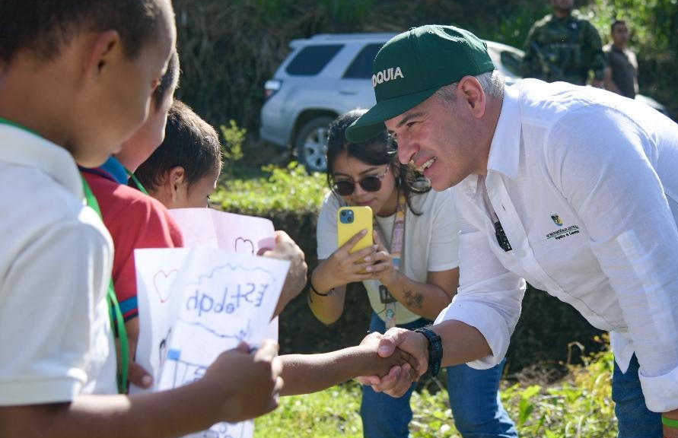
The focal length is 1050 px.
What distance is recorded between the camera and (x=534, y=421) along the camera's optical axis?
5.68 m

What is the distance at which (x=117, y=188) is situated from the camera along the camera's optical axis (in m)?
2.07

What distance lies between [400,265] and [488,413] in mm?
729

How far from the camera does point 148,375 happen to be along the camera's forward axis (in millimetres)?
1924

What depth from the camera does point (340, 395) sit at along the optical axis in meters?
7.11

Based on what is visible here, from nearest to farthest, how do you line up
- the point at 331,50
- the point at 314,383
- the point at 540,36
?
the point at 314,383, the point at 540,36, the point at 331,50

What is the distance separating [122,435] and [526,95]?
1751mm

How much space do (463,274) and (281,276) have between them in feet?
5.29

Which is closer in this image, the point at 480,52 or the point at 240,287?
the point at 240,287

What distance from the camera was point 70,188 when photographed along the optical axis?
1.72m

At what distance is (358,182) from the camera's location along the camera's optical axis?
437 centimetres

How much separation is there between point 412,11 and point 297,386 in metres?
19.6

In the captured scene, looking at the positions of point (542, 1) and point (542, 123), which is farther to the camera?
point (542, 1)

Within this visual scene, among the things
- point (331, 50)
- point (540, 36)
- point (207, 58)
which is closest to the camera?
point (540, 36)

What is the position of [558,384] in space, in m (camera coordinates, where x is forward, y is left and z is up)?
(6.85, -1.42, -1.07)

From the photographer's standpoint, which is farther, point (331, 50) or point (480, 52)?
point (331, 50)

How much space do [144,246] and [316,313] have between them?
93.0 inches

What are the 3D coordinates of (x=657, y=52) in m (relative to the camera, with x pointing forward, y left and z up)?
(20.01, -5.96, 3.11)

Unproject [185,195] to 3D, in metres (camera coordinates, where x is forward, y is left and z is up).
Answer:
(3.13, 0.46, 0.07)

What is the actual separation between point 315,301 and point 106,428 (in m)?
2.65

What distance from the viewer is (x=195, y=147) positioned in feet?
10.2

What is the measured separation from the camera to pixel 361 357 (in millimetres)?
3071

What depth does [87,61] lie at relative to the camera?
175cm
